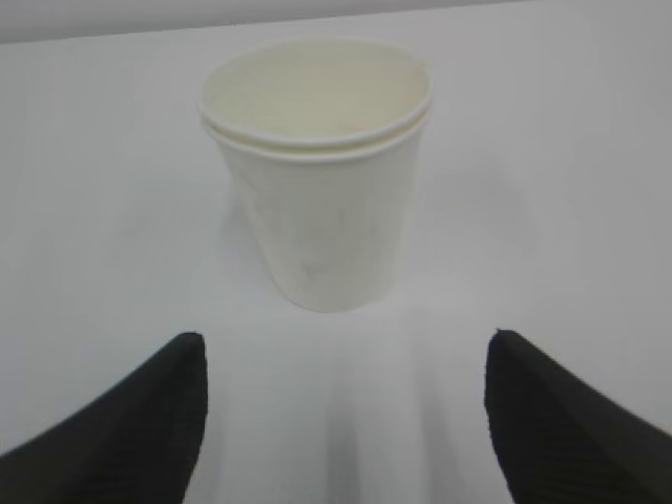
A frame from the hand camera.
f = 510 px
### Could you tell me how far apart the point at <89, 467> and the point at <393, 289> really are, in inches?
About 6.1 in apart.

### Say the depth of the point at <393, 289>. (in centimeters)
I'd estimate 21.3 cm.

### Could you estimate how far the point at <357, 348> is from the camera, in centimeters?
Somewhere near 19.3 cm.

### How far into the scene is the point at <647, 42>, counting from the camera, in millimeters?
The point at <647, 42> sits about 352 mm away.

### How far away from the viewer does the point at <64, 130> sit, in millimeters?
Roughly 320 mm from the viewpoint.

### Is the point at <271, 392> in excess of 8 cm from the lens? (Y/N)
Y

